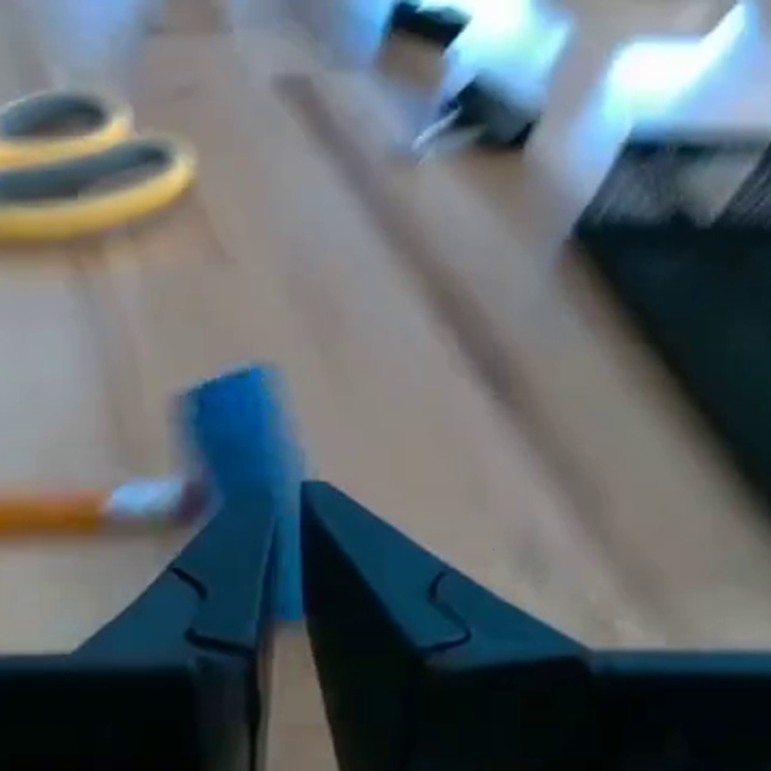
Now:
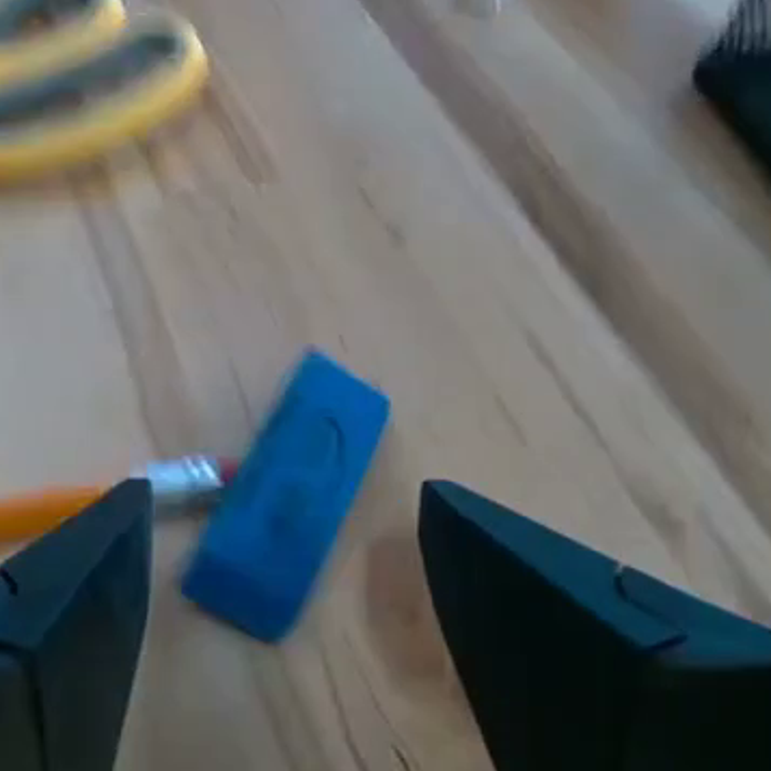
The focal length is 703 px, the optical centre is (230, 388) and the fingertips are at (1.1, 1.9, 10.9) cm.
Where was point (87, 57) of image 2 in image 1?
[94, 157]
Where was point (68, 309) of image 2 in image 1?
[52, 349]
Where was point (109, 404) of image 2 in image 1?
[83, 428]
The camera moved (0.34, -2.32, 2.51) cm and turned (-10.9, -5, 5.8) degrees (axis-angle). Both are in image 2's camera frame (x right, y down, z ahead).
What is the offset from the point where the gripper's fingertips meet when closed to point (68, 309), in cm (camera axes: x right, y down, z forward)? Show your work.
Match in image 1: (52, 349)
Lens distortion: small
Corrected for the turn = (52, 349) rotated by (10.9, 5, -5.8) degrees = (102, 229)
Parallax in y = 229 - 309 = -80 px
Pixels from centre = 229 - 388 = -159 px
Depth = (focal length * move down - pixels from centre * move ahead) / parallax = (703 * (-2.32) - (-159) * 2.51) / (-80) = (-1630.96 - (-399.09)) / (-80) = -1231.87 / (-80) = 15.4 cm
Right of the camera = (x - centre x) * depth / focal length = (68 - 230) * 15.4 / 703 = -3.5 cm
Down from the camera = (y - centre y) * depth / focal length = (309 - 388) * 15.4 / 703 = -1.7 cm
Offset = (right, down, depth) - fingertips = (-3.5, -1.7, 15.4) - (1.1, 1.9, 10.9) = (-4.6, -3.6, 4.5) cm
Between the fingers? no
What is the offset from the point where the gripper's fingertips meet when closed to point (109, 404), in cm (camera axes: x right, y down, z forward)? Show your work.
Match in image 1: (83, 428)
Lens distortion: small
Corrected for the turn = (83, 428) rotated by (10.9, 5, -5.8) degrees = (143, 306)
Parallax in y = 306 - 404 = -98 px
Pixels from centre = 306 - 388 = -82 px
Depth = (focal length * move down - pixels from centre * move ahead) / parallax = (703 * (-2.32) - (-82) * 2.51) / (-98) = (-1630.96 - (-205.82)) / (-98) = -1425.14 / (-98) = 14.5 cm
Right of the camera = (x - centre x) * depth / focal length = (109 - 230) * 14.5 / 703 = -2.5 cm
Down from the camera = (y - centre y) * depth / focal length = (404 - 388) * 14.5 / 703 = 0.3 cm
Offset = (right, down, depth) - fingertips = (-2.5, 0.3, 14.5) - (1.1, 1.9, 10.9) = (-3.6, -1.6, 3.6) cm
Between the fingers? no
